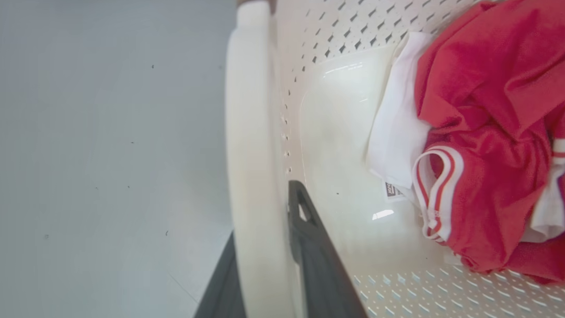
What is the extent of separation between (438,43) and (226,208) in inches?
8.05

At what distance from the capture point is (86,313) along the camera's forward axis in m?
0.21

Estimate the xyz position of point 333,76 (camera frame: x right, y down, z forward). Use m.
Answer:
(0.039, -0.065, 0.198)

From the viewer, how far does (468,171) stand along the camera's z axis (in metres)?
0.18

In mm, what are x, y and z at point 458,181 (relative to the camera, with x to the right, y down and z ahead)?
(124, 16, 180)

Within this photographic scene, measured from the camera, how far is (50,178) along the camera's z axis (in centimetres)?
20.7

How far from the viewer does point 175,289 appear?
0.705 ft

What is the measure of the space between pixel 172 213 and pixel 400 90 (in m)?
0.21

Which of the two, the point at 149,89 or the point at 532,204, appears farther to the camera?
the point at 149,89

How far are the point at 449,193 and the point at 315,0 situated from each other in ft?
0.52

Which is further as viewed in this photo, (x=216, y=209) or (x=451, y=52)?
(x=216, y=209)

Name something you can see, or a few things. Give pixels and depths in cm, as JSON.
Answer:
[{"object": "cream-white perforated plastic laundry basket", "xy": [357, 17], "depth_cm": 15.2}]

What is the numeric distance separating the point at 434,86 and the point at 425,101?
0.01 meters

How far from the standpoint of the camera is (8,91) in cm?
20.1

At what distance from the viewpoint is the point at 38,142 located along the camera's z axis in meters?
0.20

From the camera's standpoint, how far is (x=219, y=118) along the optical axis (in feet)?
0.68

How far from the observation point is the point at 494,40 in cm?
15.7
